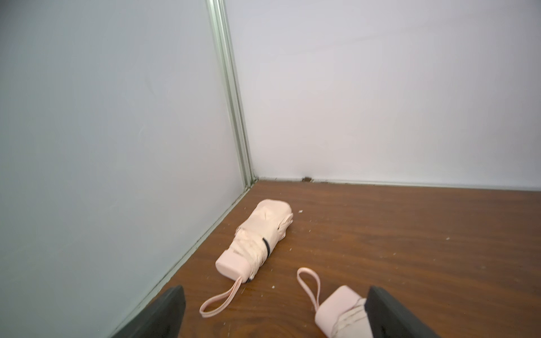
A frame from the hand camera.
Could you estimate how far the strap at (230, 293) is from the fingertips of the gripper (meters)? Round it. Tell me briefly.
I'd put it at 0.18 m.
